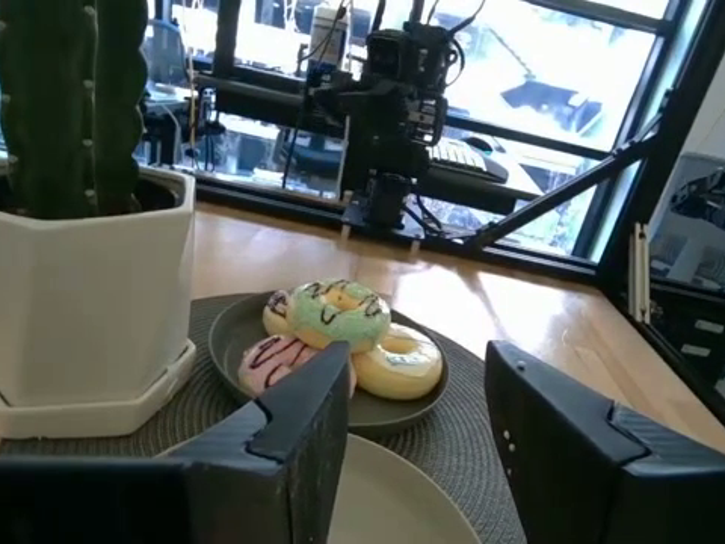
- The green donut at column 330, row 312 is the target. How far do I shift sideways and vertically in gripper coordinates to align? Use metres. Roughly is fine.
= left 0.05, then down 0.09
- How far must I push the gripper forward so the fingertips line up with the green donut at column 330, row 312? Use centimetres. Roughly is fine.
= 24
